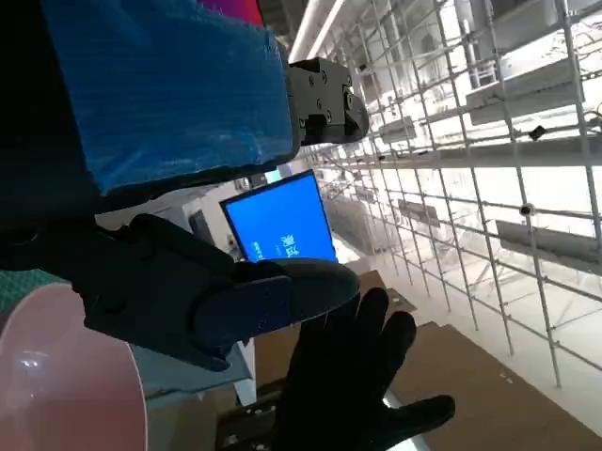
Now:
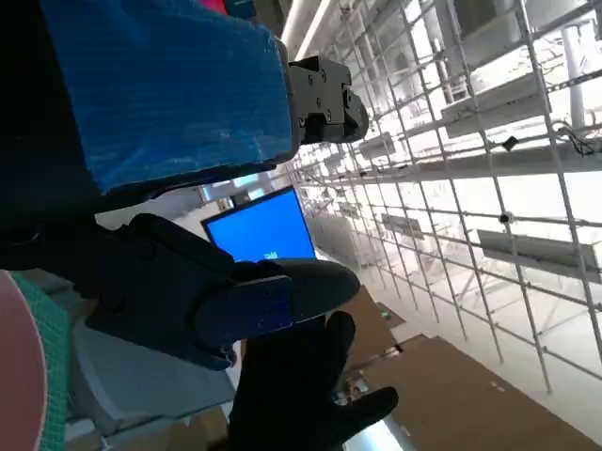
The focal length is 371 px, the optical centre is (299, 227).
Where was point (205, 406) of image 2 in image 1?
[218, 383]
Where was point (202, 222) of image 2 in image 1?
[221, 203]
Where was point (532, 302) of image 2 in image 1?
[548, 296]
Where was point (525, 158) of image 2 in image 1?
[552, 148]
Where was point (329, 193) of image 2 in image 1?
[346, 176]
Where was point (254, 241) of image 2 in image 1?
[271, 225]
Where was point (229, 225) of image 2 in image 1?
[247, 207]
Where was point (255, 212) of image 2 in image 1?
[272, 195]
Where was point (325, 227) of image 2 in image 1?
[341, 211]
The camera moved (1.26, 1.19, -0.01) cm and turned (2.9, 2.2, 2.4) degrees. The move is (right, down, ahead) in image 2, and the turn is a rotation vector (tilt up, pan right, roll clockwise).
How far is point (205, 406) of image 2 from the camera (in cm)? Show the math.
In image 1: (218, 383)
Lens distortion: small
Without the rotation = (218, 383) rotated by (-2.9, -2.2, -2.4) degrees = (208, 411)
Parallax in y = 411 - 406 = 5 px, too small to triangulate
Depth by eye ≈ 106.1 cm
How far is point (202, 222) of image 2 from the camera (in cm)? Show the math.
In image 1: (221, 203)
Lens distortion: small
Without the rotation = (221, 203) rotated by (-2.9, -2.2, -2.4) degrees = (206, 225)
Parallax in x = 206 - 202 = 4 px, too small to triangulate
Depth by eye ≈ 130.0 cm
